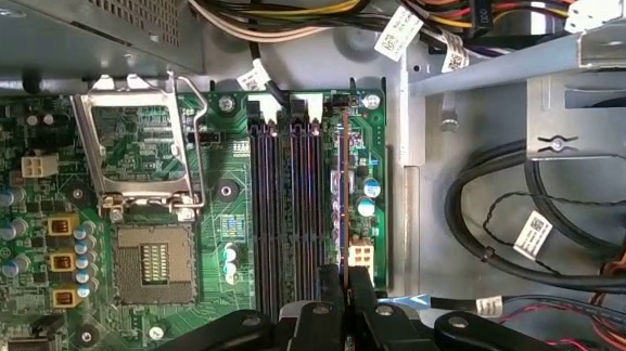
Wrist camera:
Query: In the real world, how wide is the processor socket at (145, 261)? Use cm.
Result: 4.0
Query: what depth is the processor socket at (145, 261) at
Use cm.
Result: 21.8
